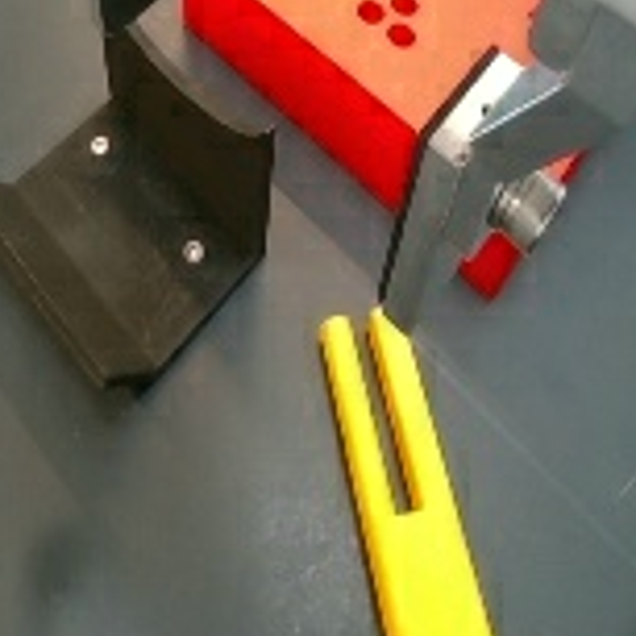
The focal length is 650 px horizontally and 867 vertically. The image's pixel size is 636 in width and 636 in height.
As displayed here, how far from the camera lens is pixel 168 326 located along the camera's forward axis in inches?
12.25

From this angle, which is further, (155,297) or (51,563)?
(155,297)

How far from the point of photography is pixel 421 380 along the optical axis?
32.7cm

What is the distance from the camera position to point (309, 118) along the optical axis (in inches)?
14.55

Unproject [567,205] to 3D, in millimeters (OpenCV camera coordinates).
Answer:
(138, -48, 382)

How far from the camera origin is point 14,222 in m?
0.302

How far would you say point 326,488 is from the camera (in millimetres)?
299

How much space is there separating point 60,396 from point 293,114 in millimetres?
179

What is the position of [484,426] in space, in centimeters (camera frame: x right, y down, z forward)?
(7.7, 3.7, 32.2)

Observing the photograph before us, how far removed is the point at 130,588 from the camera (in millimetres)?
270

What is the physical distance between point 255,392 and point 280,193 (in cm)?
9.3

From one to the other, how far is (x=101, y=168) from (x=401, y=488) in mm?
199

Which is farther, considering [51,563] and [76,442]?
[76,442]

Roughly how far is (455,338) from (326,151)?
0.353 feet

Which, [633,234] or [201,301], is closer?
[201,301]

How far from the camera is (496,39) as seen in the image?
356mm

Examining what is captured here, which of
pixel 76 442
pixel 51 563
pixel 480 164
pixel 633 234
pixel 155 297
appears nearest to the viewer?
pixel 480 164

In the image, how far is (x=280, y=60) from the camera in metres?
0.361

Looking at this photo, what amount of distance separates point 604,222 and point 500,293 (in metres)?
0.075

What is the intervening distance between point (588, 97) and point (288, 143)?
0.291m

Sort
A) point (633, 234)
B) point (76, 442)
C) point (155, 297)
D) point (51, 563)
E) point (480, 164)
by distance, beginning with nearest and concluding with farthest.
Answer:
point (480, 164) < point (51, 563) < point (76, 442) < point (155, 297) < point (633, 234)

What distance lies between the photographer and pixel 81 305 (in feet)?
0.956

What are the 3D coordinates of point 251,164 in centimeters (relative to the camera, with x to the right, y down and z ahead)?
(-3.1, -5.3, 29.5)
